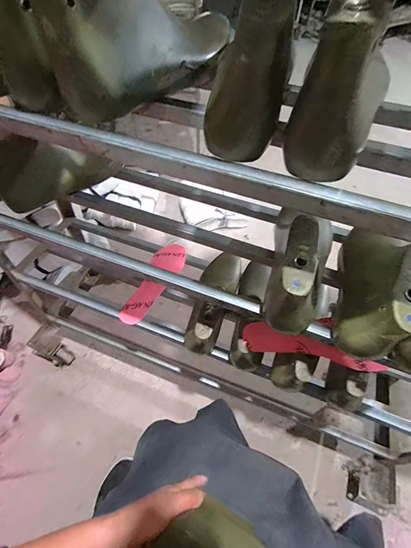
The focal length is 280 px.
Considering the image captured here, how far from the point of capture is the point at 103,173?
1.806 feet

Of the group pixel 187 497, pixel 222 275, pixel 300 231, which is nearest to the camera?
pixel 300 231

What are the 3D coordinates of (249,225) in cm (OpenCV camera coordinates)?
(20.9, -23.0, 134.3)

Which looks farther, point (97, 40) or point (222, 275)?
point (222, 275)

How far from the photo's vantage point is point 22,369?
91.1 cm

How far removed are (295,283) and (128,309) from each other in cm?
42.6

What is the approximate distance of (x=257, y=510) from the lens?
0.448 m

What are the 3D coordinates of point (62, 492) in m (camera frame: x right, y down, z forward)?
(-0.376, 0.578, 0.745)

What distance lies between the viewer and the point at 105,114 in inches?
11.32

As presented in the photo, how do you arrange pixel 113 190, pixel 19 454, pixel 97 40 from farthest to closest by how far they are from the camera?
pixel 113 190 → pixel 19 454 → pixel 97 40

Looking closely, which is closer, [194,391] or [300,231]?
[300,231]

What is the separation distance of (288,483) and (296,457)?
395 millimetres

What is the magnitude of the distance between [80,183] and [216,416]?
0.533 m

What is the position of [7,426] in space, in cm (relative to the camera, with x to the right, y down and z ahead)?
(-57.5, 44.3, 81.9)

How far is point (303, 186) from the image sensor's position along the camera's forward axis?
23.9 cm

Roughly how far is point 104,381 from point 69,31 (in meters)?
0.900

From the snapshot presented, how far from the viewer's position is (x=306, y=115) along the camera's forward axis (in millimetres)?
213

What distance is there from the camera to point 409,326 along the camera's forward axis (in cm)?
27.4

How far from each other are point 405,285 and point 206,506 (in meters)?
0.375

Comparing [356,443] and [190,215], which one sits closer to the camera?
[356,443]

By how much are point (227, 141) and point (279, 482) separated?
53.3 cm

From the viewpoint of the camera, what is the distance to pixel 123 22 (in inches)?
10.34

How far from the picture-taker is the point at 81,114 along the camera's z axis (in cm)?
29.0
